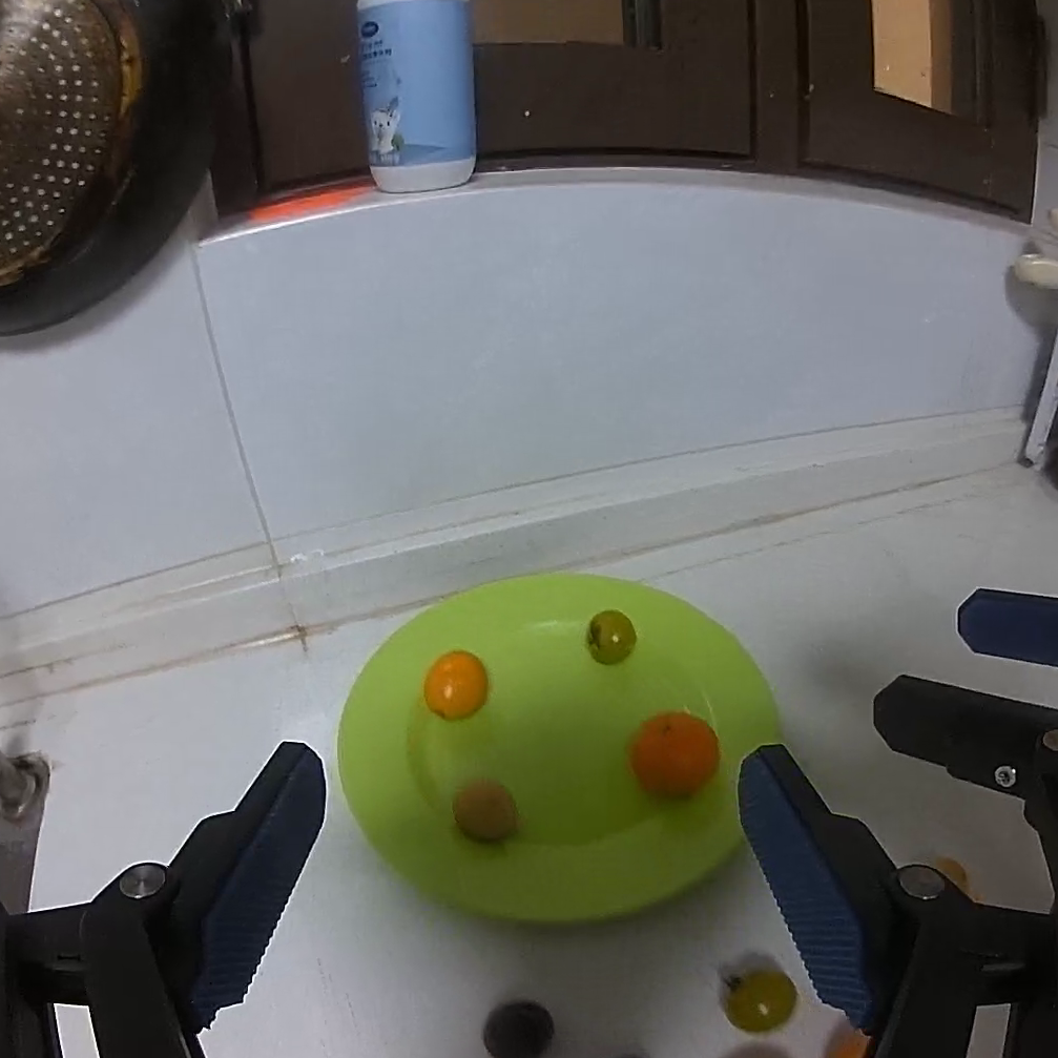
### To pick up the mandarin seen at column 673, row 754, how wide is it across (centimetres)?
Roughly 4.2 centimetres

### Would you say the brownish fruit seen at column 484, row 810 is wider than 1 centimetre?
Yes

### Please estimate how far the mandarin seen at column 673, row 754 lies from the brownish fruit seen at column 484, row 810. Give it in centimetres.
Roughly 8.6 centimetres

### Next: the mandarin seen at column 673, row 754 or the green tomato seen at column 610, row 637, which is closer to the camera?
The mandarin

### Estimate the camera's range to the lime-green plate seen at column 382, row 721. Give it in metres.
Roughly 0.316 metres

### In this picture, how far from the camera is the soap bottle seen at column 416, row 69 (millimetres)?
Roughly 240 millimetres

